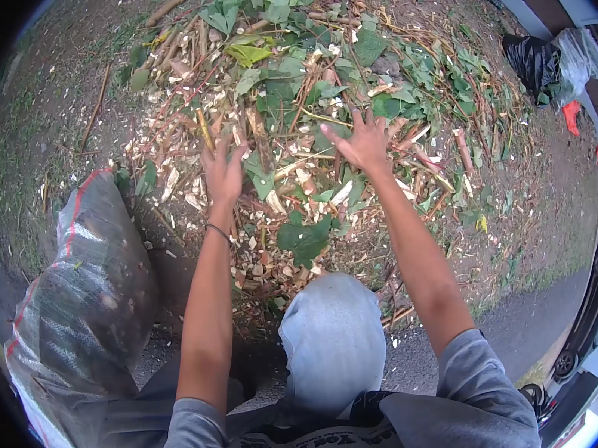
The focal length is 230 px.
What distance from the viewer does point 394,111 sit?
46.8 centimetres

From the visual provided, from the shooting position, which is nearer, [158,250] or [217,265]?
[217,265]

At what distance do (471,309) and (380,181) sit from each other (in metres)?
0.773

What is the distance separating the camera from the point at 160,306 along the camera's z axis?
0.512 m

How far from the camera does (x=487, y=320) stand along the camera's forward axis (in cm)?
71.2

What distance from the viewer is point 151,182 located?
467mm

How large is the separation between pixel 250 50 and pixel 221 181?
313 mm

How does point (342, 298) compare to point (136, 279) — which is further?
point (136, 279)

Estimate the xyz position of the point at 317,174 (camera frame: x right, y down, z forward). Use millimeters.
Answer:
(40, -109, 495)

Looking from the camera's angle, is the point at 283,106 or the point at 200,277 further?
the point at 283,106

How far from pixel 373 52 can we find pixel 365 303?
561mm

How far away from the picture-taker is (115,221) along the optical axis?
1.095 ft

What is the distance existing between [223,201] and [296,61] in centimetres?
36.5

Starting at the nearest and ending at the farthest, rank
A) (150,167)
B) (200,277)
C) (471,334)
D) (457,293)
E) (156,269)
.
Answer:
(471,334), (457,293), (200,277), (150,167), (156,269)

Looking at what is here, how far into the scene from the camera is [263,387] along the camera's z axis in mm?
586

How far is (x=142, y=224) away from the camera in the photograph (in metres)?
0.482

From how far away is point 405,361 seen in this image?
2.157 ft

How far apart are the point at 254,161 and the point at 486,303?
3.396 ft

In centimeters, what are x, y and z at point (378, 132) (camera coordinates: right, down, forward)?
(15.5, -18.2, 40.7)

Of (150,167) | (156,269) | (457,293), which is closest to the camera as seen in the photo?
(457,293)

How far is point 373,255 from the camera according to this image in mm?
584

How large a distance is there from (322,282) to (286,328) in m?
0.088

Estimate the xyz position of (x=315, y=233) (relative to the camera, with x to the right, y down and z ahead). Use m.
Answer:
(0.037, 0.021, 0.509)
